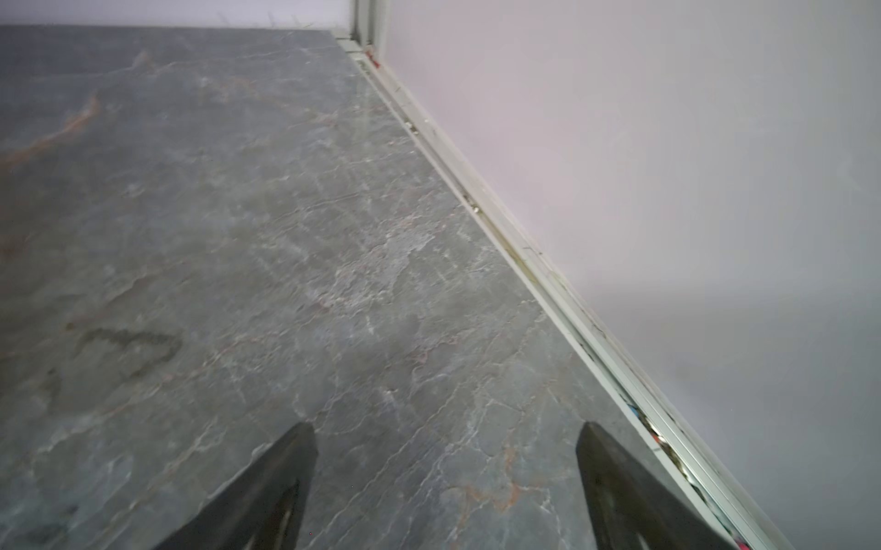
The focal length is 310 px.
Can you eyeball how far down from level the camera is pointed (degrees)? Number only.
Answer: 54
